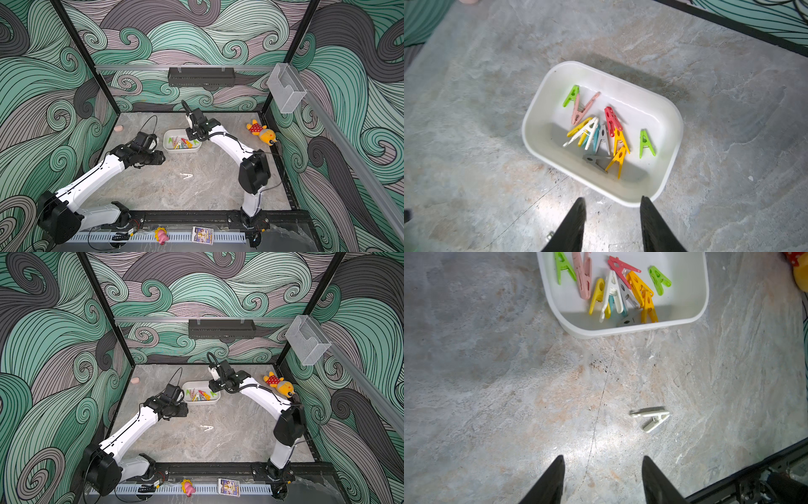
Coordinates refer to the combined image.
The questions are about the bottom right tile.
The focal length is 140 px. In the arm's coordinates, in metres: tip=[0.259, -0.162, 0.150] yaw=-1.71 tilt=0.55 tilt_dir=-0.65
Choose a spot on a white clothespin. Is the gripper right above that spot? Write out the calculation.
White clothespin: pixel (651, 414)
Spot straight below the gripper: (578, 414)
Error right in the image: about 0.129 m
Error up in the image: about -0.005 m
Image right, in the arm's axes = (cos(yaw), sin(yaw)) = (cos(-1.71), sin(-1.71)) = (-0.139, -0.990)
Image up, in the arm's axes = (-sin(yaw), cos(yaw)) = (0.990, -0.139)
Move = error right * image right + error up * image up = 0.129 * (-0.139, -0.990) + (-0.005) * (0.990, -0.139) = (-0.023, -0.127) m
Goal = tip + move = (0.259, -0.162) + (-0.023, -0.127) = (0.236, -0.289) m
Length of the move = sqrt((-0.023)^2 + (-0.127)^2) = 0.129 m
Lined up (within 0.02 m)? 0.129 >= 0.02, so no
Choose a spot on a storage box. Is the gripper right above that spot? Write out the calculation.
Storage box: pixel (622, 332)
Spot straight below the gripper: (578, 414)
Error right in the image: about 0.049 m
Error up in the image: about 0.110 m
Image right, in the arm's axes = (cos(yaw), sin(yaw)) = (cos(-1.71), sin(-1.71)) = (-0.139, -0.990)
Image up, in the arm's axes = (-sin(yaw), cos(yaw)) = (0.990, -0.139)
Move = error right * image right + error up * image up = 0.049 * (-0.139, -0.990) + 0.110 * (0.990, -0.139) = (0.102, -0.064) m
Goal = tip + move = (0.259, -0.162) + (0.102, -0.064) = (0.361, -0.226) m
Length of the move = sqrt(0.102^2 + (-0.064)^2) = 0.120 m
Lined up (within 0.02 m)? 0.120 >= 0.02, so no
